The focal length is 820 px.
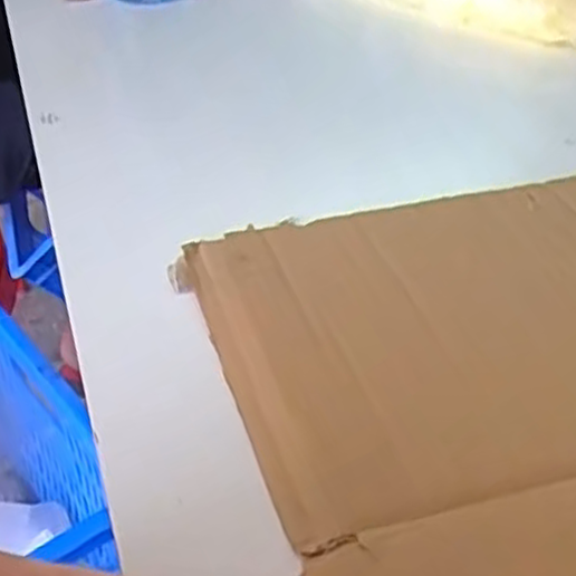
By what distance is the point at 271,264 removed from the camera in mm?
429

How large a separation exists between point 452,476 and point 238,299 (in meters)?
0.133

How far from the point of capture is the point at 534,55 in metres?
0.665

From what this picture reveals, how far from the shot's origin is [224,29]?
0.780m

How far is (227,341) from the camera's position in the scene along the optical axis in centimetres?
38.5

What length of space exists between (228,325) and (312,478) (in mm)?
93

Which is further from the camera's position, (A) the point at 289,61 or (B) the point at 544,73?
(A) the point at 289,61

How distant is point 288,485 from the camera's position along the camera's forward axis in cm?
32.9

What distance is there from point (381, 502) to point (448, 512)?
25mm

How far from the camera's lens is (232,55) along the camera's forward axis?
0.800 metres

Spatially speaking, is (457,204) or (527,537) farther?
(457,204)

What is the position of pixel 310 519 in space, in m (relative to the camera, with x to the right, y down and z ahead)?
(0.008, 0.087, 0.319)

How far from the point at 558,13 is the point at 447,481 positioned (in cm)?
44.7

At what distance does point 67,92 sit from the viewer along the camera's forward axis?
2.469 feet

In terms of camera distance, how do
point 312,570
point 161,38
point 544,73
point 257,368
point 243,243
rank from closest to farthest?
point 312,570
point 257,368
point 243,243
point 544,73
point 161,38

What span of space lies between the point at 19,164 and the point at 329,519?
0.873 metres

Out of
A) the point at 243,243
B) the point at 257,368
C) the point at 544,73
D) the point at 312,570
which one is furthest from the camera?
the point at 544,73

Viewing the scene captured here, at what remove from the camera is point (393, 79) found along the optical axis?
78.7cm

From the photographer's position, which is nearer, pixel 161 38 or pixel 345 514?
pixel 345 514

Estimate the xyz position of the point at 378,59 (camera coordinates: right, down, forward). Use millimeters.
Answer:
(87, -218, 786)

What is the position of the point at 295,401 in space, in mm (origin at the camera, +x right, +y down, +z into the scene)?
(3, 48, 356)

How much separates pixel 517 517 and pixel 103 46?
584 millimetres

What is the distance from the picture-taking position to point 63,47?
72.1 cm
